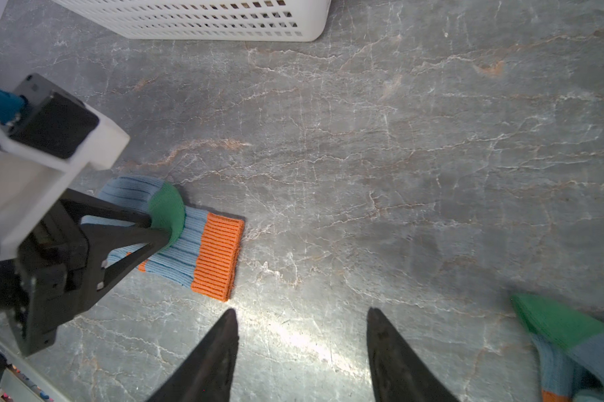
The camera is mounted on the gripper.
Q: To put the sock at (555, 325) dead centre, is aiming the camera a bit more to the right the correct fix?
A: yes
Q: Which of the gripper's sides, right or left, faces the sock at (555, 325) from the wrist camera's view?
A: right
